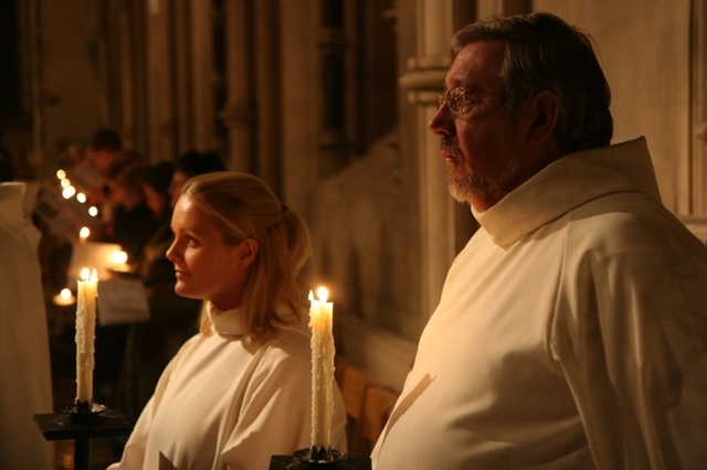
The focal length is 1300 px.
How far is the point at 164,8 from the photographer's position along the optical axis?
14867 millimetres

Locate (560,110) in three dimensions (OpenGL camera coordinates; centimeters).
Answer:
(41, 24, -256)

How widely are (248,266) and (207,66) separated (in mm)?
9775

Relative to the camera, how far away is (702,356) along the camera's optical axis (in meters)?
2.21

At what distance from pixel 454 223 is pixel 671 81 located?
1.39 metres

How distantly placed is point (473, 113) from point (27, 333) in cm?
264

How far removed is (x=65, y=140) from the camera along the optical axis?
80.9 feet

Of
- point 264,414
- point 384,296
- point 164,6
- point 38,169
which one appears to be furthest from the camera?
point 38,169

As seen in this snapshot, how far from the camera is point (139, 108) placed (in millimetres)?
19656

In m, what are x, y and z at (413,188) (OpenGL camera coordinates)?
(0.31, 0.24, -6.60)

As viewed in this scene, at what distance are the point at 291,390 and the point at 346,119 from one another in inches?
222

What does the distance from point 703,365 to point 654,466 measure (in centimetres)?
19

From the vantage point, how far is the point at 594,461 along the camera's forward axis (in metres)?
2.30

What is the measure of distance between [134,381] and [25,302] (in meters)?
2.12

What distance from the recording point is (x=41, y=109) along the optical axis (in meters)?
25.9

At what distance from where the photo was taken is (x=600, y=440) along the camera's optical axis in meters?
2.28

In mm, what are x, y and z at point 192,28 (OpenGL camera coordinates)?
(-1704, 2197, -13781)

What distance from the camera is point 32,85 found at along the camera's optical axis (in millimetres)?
26766

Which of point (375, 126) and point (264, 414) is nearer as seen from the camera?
point (264, 414)

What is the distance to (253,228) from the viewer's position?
11.4 ft

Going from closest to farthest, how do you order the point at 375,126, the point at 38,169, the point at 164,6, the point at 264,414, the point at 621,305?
the point at 621,305 → the point at 264,414 → the point at 375,126 → the point at 164,6 → the point at 38,169

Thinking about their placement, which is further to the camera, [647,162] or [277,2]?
[277,2]

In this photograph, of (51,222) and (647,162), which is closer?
(647,162)
